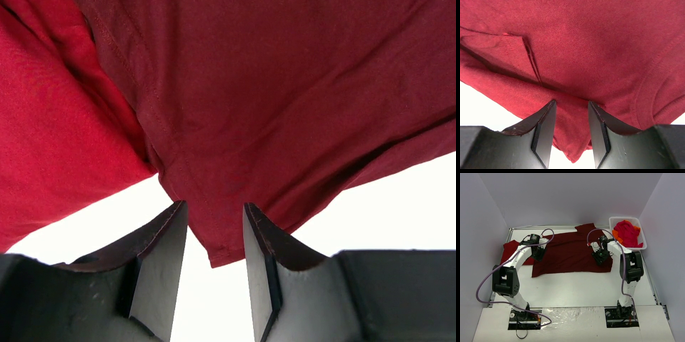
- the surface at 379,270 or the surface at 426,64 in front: The surface at 379,270.
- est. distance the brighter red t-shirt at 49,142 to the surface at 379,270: 21 cm.
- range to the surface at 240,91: 20 cm.
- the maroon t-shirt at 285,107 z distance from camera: 21 cm.
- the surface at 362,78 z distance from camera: 19 cm.
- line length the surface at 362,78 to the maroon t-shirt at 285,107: 6 cm.
